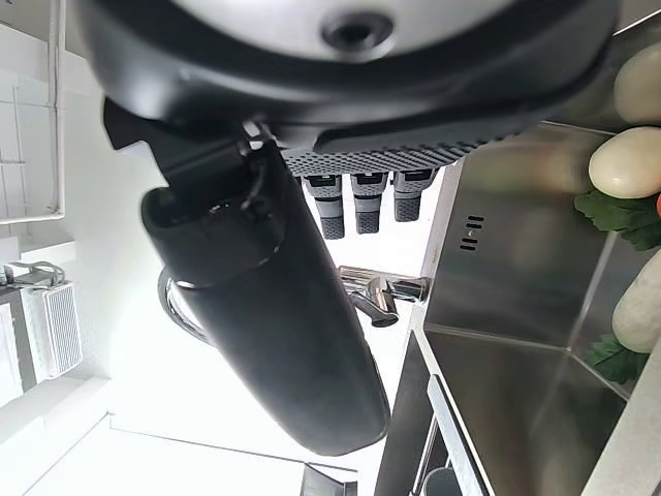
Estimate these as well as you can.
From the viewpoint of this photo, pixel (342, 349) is 69 mm away.
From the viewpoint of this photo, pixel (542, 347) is 419 mm away.
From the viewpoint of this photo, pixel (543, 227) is 380 mm away.
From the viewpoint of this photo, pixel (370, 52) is 43 mm away.
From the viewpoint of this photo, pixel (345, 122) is 52 mm away.
